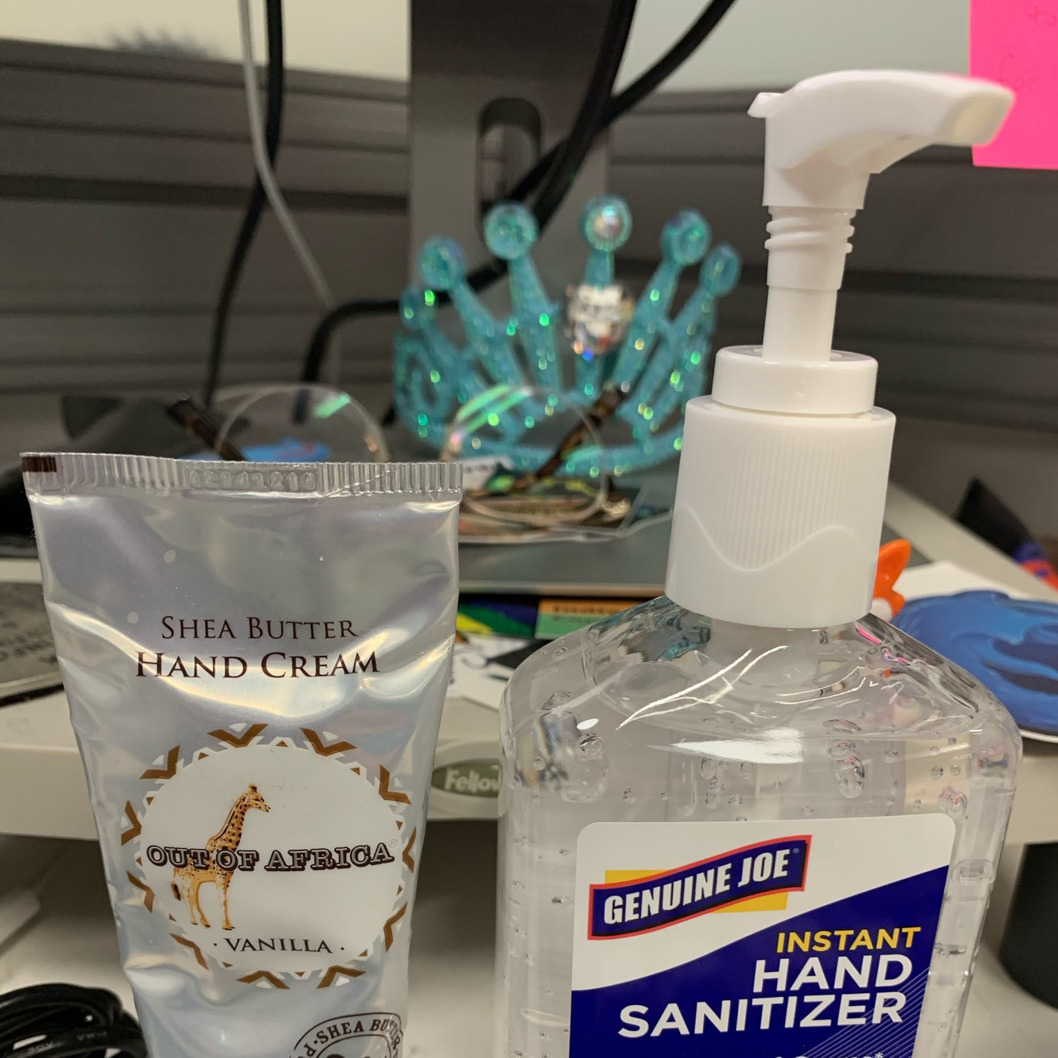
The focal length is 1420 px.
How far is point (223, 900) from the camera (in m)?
0.222
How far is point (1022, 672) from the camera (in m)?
0.274
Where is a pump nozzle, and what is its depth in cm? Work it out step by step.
Pixel: (797, 387)
Opposite edges: (746, 620), (877, 70)
Size in the image = √((877 - 746)² + (620 - 70)²) = 565 px
Physical size ≈ 8.7 cm
Depth = focal length · physical size / size in the image = 1420 · 8.7 / 565 = 21.9 cm
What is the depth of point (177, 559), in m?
0.215
